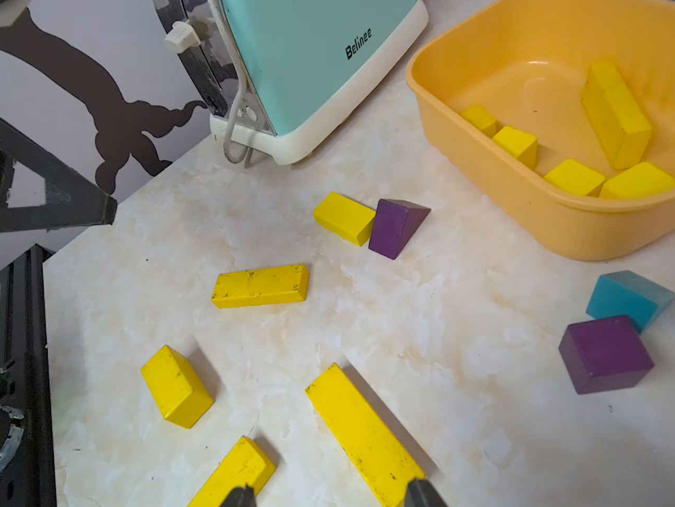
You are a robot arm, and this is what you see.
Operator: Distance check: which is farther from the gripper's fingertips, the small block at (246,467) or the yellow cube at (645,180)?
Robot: The yellow cube.
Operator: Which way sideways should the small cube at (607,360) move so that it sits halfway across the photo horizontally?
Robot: Left.
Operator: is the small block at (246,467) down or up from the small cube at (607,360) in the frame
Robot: Down.
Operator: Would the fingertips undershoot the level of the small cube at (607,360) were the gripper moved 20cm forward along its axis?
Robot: No.
